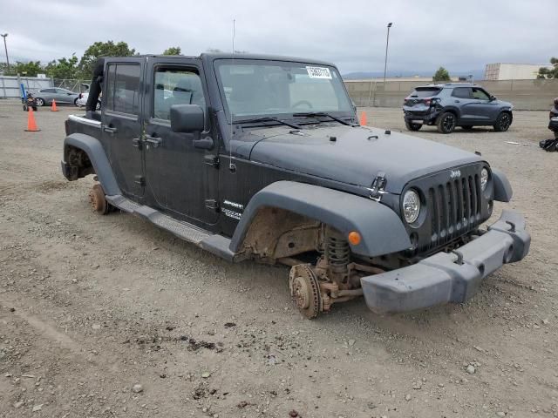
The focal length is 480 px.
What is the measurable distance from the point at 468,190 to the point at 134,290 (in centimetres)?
285

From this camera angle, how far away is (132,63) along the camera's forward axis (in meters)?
4.98

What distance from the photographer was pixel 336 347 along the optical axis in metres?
3.30

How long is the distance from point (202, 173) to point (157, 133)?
78cm

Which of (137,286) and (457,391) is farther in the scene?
(137,286)

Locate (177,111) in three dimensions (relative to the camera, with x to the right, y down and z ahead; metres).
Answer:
(-0.78, -0.75, 3.71)

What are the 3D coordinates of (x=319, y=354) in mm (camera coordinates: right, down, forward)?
(272, 979, 3221)

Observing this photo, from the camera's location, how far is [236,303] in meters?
3.94

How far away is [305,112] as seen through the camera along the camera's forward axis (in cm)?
436

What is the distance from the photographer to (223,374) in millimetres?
3012

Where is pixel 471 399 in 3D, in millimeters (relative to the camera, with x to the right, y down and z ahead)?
(1113, 1103, 2781)

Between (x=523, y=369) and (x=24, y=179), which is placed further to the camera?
(x=24, y=179)

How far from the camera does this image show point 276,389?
2875mm

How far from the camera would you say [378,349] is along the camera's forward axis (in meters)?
3.29

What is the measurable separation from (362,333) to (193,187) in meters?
1.93

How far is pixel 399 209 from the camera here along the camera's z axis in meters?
2.95

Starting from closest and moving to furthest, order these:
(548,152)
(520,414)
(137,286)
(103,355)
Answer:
1. (520,414)
2. (103,355)
3. (137,286)
4. (548,152)

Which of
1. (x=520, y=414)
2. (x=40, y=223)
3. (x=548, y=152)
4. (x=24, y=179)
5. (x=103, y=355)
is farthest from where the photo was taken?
(x=548, y=152)

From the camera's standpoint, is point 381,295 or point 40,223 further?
point 40,223

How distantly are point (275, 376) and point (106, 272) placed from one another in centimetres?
226

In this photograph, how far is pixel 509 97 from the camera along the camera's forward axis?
26.8m

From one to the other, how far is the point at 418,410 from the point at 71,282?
311 cm

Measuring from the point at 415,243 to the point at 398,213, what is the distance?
0.96 ft
